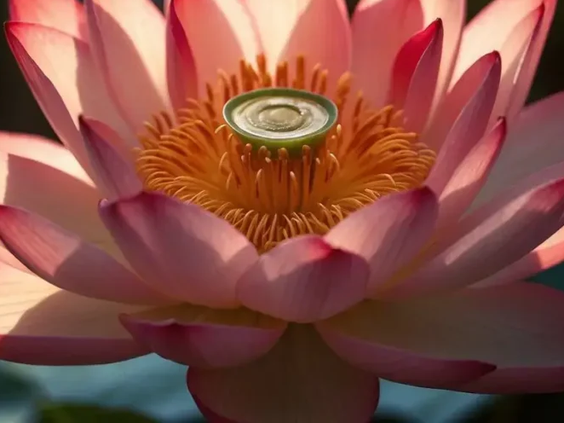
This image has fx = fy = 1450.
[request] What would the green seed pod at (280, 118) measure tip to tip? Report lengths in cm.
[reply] 2.9 centimetres
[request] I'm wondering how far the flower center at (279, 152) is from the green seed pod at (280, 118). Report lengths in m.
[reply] 0.010 metres
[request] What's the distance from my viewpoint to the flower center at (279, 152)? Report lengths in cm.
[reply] 36.9 centimetres
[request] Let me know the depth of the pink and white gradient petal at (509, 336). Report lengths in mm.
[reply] 325 millimetres
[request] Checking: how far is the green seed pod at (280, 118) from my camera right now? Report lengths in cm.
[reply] 37.3 centimetres
